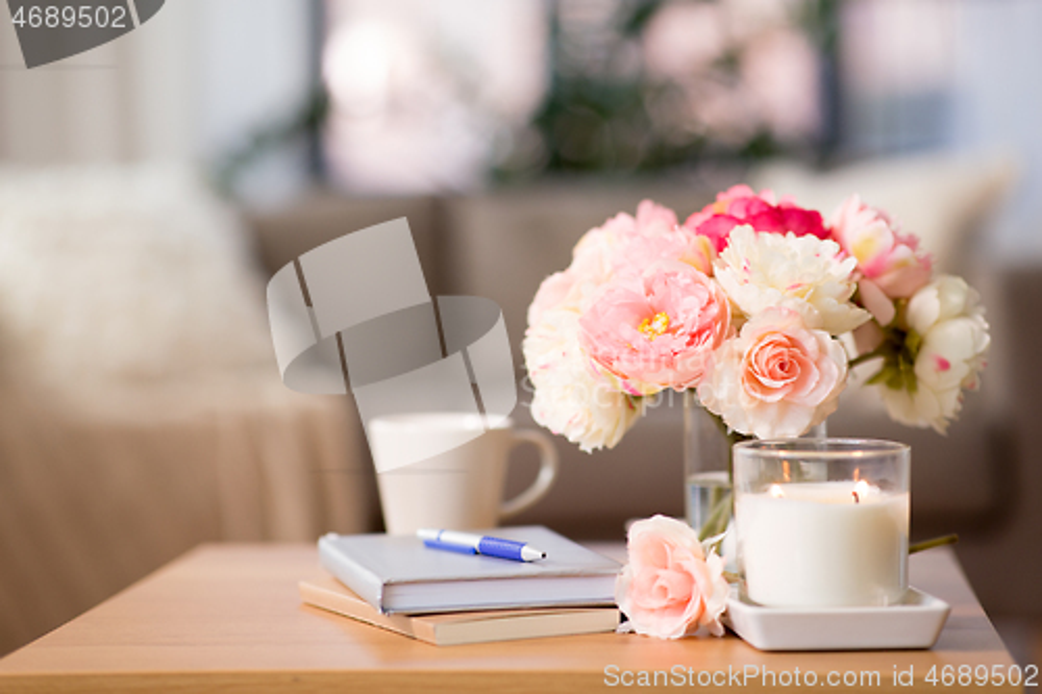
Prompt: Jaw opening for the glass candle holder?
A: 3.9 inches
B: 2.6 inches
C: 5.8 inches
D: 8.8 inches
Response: A

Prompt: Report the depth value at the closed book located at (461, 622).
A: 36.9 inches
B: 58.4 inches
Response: A

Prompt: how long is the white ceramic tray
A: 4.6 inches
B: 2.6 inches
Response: A

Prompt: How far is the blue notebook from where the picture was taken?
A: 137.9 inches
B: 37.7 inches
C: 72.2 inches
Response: B

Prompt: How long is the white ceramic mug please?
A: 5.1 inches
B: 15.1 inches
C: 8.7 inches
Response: A

